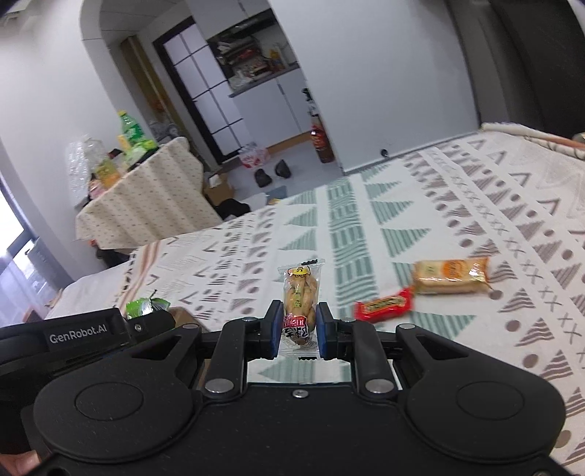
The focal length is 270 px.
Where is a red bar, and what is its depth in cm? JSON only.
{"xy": [384, 304], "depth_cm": 29.3}
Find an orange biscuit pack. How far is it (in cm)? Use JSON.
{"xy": [452, 274], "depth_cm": 27.0}
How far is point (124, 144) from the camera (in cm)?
106.4
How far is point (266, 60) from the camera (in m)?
2.486
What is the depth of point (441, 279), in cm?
27.4
